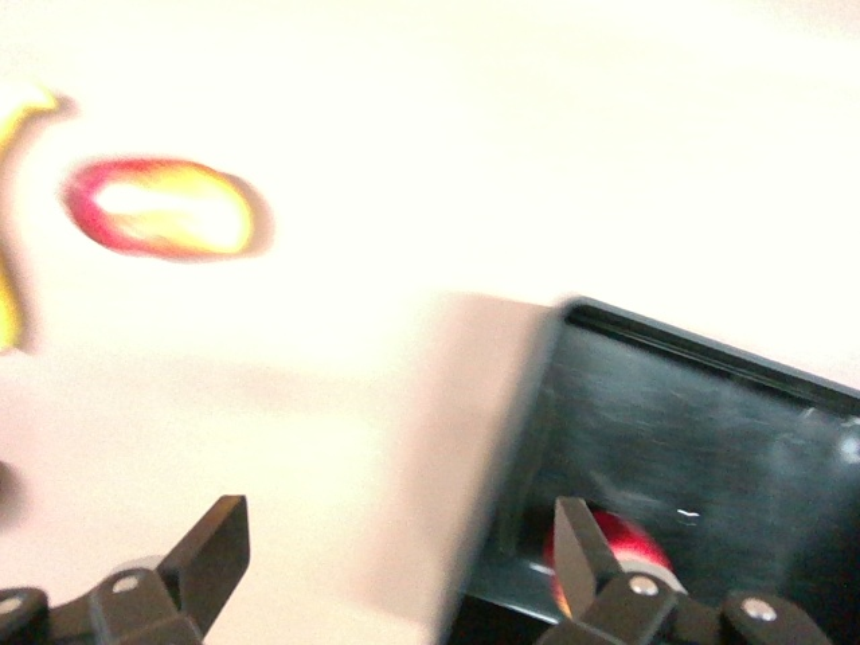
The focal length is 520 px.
Along the tool's pointing axis, how far past the tip is the box at (699, 417)? 19.9 cm
Relative to where the hand is now, is the box at (699, 417) left or right? right
